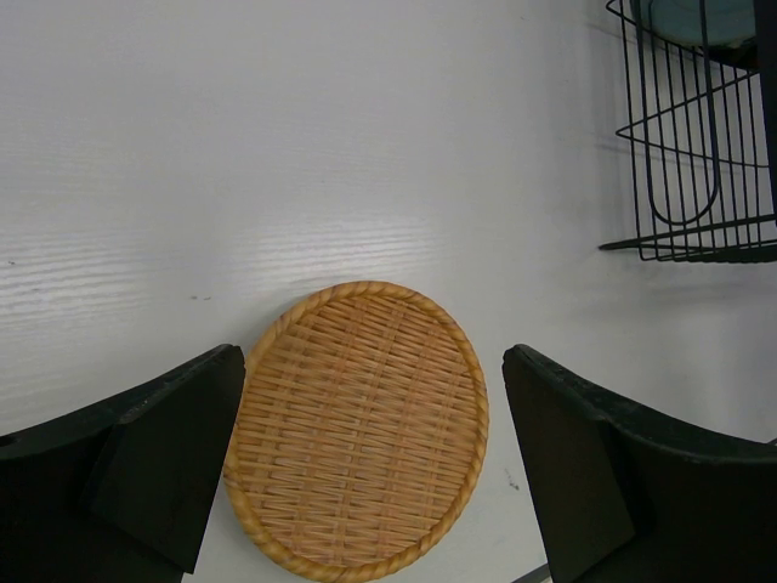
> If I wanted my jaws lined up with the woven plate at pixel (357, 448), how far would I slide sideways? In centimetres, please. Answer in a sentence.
The lateral offset of the woven plate at pixel (357, 448) from the gripper fingertips is 1.5 centimetres left.
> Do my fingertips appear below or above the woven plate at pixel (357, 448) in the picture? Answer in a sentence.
The fingertips appear above the woven plate at pixel (357, 448) in the picture.
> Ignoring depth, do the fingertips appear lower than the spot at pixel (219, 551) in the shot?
No.
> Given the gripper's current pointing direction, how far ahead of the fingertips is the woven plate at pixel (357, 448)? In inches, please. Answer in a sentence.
Only counting the approach direction, the woven plate at pixel (357, 448) is forward of the fingertip plane by 1.1 inches.
